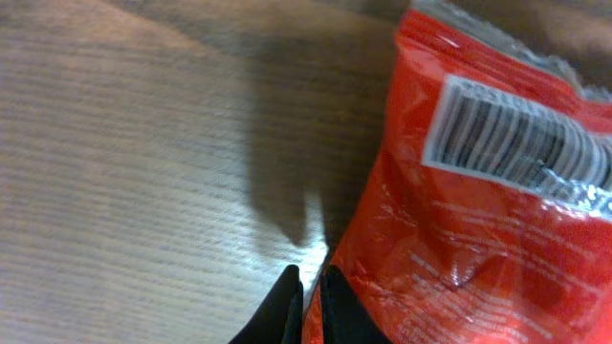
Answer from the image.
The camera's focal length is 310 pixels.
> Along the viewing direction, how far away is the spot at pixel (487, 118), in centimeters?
About 8.3 cm from the camera.
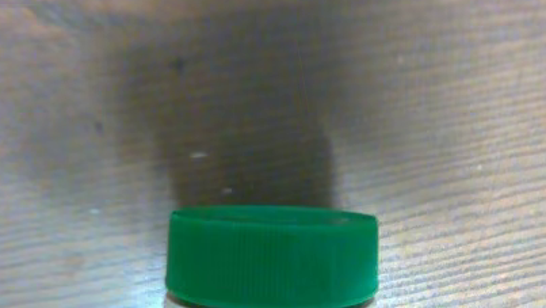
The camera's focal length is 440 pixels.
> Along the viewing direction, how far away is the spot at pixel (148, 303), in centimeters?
About 16.7 cm from the camera.
